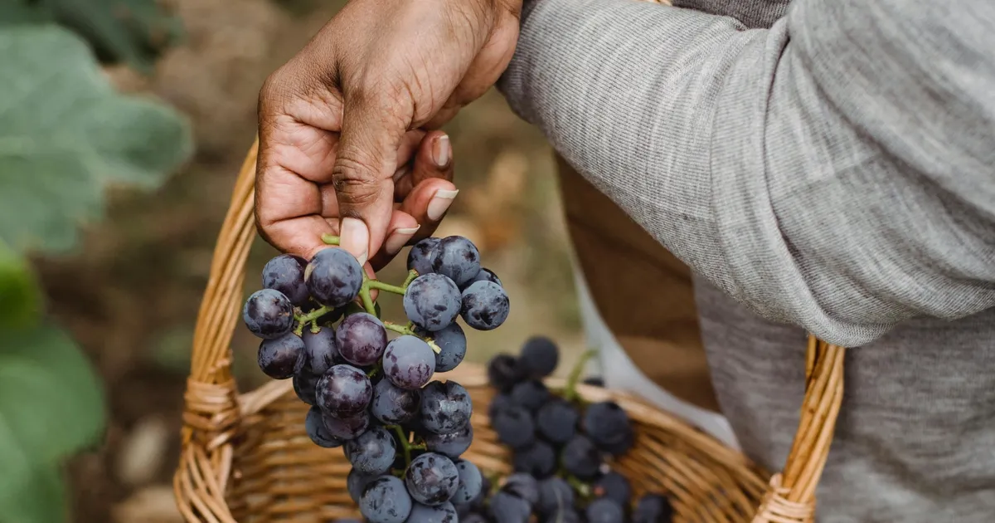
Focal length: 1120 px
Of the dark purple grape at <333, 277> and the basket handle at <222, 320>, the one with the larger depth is the basket handle.
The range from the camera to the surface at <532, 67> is 41.2 centimetres.
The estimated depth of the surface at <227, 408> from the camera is 42.3 centimetres.
